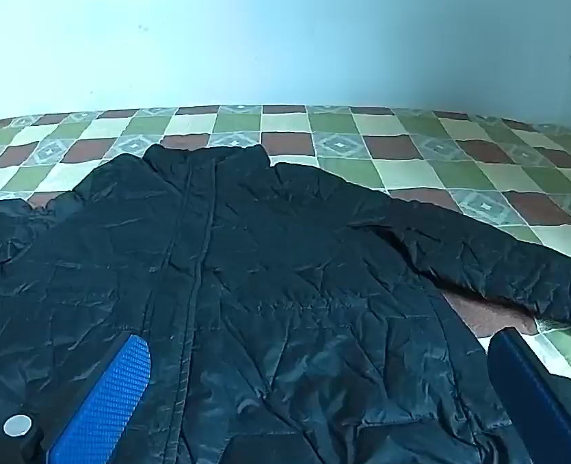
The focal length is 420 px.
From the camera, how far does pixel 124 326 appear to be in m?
0.355

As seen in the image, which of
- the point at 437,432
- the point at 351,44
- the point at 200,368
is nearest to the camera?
the point at 437,432

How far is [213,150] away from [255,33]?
0.377 metres

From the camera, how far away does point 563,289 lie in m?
0.397

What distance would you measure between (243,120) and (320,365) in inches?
25.79

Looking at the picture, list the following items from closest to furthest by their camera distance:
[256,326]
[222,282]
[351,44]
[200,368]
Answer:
1. [200,368]
2. [256,326]
3. [222,282]
4. [351,44]

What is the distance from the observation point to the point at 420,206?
559mm

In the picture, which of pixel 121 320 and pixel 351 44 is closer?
pixel 121 320

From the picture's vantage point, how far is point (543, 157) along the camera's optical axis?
76.7 cm

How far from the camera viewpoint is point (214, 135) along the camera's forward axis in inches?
31.82

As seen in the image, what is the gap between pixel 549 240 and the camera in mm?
514

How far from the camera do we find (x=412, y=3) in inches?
32.83

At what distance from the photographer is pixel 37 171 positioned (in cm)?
69.6

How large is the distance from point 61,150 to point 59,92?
31.3cm

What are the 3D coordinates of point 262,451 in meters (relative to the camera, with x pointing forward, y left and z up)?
(0.266, 0.018, -0.153)

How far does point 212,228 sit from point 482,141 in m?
0.619

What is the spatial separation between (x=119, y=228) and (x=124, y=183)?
110 mm

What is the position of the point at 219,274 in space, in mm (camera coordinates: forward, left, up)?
(443, 70, -45)

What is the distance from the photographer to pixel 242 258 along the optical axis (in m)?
0.468

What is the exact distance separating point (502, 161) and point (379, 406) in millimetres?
631

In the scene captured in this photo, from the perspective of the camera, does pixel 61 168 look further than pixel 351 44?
No

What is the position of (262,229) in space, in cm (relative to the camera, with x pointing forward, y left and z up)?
(52.0, 2.8, 0.3)

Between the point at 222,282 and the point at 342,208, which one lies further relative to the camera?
the point at 342,208
